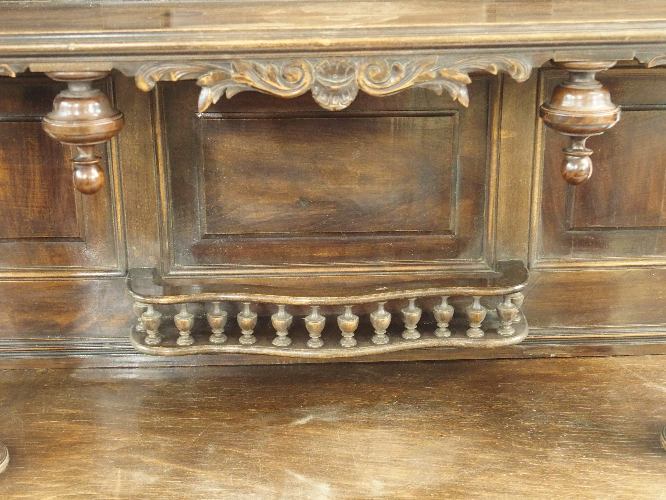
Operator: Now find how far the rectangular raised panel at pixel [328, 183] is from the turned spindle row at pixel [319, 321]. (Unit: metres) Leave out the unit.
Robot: 0.18
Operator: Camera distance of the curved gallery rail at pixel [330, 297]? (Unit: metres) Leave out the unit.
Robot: 1.48
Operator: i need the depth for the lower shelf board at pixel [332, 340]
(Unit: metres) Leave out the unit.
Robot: 1.52
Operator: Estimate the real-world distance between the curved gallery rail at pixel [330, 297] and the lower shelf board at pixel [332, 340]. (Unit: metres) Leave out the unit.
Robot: 0.07
